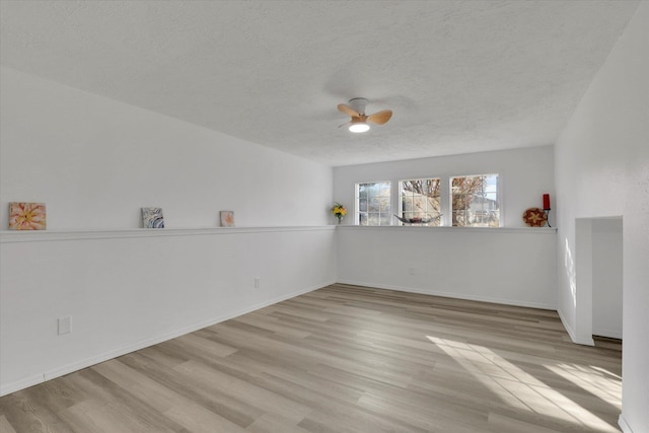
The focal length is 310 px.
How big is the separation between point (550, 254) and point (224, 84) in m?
4.76

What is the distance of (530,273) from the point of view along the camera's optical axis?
4.55m

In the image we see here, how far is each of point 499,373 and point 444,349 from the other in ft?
1.79

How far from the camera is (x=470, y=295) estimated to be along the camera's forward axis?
5.00 m

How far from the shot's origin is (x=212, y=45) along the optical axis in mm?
2037

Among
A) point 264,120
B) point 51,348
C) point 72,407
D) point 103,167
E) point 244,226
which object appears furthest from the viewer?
point 244,226

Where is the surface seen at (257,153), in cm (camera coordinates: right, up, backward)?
(-102, 95, -465)

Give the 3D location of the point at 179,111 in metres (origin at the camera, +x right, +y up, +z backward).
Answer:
(-1.53, 1.12, -3.27)

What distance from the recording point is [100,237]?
278 cm

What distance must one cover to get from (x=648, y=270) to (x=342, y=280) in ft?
16.4

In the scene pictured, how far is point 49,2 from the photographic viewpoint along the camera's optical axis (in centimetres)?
166

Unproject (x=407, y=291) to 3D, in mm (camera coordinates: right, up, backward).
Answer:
(1477, -1341, -5516)

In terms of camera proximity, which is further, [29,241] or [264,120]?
[264,120]

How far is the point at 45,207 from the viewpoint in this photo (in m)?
2.53

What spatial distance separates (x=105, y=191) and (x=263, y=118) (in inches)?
67.6

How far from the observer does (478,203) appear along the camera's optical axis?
203 inches

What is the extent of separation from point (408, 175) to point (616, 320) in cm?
344

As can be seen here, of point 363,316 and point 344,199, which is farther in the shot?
point 344,199

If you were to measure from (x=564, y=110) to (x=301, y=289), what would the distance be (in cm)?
429

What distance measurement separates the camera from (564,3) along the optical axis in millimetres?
1624

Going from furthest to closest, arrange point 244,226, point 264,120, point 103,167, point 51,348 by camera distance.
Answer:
point 244,226 > point 264,120 > point 103,167 > point 51,348

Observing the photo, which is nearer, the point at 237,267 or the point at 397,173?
the point at 237,267

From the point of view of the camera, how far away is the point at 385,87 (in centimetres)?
268
